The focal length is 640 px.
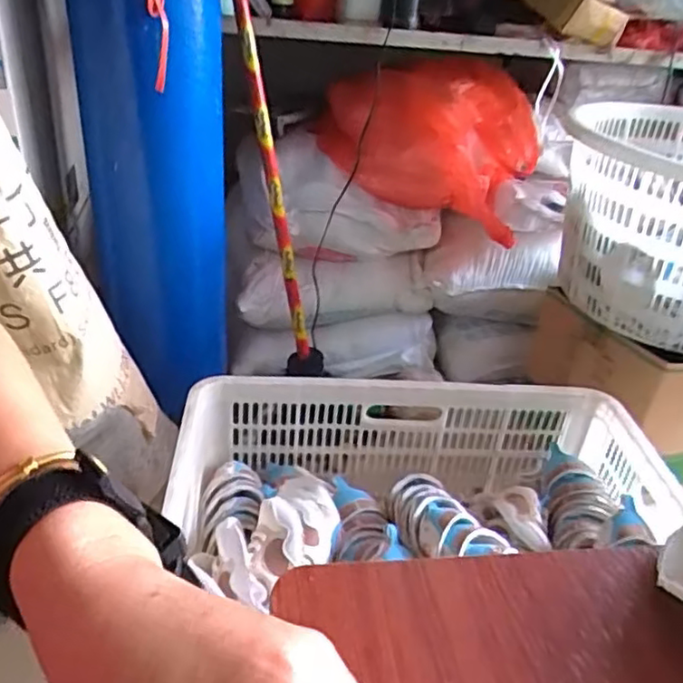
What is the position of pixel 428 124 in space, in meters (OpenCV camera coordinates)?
(0.163, -0.404, 1.198)

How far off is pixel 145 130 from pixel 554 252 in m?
0.857

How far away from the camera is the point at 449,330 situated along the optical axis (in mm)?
1484

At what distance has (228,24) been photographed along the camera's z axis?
1.281 metres

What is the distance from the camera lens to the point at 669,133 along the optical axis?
1.154 metres

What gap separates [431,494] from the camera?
85.3cm

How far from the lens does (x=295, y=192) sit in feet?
4.415

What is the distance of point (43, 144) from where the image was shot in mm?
1270

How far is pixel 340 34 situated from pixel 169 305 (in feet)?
1.944

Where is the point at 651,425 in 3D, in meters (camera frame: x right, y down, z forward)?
(0.523, 0.141, 1.087)

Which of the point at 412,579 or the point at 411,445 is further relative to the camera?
the point at 411,445

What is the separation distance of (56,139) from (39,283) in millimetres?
640

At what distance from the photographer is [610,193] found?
94.8 centimetres

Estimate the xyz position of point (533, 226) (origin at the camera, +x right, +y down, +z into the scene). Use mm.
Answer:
(388, -231, 1298)

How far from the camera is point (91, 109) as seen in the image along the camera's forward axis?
1095 millimetres

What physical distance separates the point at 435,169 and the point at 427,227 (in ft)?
0.471

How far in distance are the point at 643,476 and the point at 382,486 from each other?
38.7 centimetres

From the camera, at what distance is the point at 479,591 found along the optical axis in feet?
1.197

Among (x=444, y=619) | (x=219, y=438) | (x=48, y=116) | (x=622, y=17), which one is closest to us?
(x=444, y=619)

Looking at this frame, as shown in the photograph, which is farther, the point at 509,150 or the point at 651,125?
the point at 509,150

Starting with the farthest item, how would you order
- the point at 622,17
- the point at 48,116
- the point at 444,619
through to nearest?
the point at 48,116 → the point at 622,17 → the point at 444,619

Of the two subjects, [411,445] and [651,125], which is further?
[651,125]

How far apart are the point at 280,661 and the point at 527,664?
211 mm
